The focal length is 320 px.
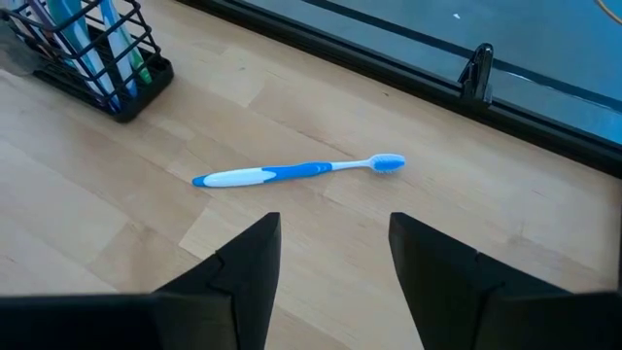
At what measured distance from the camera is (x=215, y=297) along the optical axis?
0.052 metres

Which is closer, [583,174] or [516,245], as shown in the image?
[516,245]

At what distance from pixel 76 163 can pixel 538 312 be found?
1.089 ft

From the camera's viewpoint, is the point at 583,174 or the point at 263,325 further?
the point at 583,174

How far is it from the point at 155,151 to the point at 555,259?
0.346 m

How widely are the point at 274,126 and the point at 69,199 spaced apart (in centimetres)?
18.3

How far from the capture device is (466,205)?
266mm

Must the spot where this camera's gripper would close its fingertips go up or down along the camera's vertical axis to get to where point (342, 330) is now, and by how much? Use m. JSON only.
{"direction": "down", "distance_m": 0.091}

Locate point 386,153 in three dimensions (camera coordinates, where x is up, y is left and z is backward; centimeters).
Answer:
(1.8, -7.0, -28.9)

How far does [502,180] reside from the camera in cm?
27.9

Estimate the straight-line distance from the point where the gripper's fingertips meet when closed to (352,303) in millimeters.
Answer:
141

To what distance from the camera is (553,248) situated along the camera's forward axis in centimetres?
25.0

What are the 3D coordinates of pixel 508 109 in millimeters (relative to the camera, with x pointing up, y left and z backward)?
(60, -189, -296)

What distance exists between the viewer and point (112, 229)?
9.73 inches

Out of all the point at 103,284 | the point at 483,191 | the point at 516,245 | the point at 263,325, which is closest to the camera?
the point at 263,325

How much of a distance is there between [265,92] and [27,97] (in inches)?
9.24

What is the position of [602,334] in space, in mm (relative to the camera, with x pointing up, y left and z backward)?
(-20, -36, -38)

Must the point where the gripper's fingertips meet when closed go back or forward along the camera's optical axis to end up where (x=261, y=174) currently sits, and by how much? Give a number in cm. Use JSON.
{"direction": "forward", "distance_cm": 15.5}

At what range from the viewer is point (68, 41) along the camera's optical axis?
0.786 feet

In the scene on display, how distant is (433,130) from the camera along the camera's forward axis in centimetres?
30.3

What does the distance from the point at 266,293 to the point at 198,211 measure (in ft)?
0.630

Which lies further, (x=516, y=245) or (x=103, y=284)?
(x=516, y=245)

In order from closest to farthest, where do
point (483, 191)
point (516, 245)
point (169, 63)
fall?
point (516, 245) < point (483, 191) < point (169, 63)

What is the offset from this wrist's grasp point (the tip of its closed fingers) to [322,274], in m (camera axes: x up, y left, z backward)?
(-0.058, 0.001, -0.126)

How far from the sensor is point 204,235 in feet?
0.811

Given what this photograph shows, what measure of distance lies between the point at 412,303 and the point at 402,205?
18.3cm

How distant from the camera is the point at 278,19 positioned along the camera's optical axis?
1.152 feet
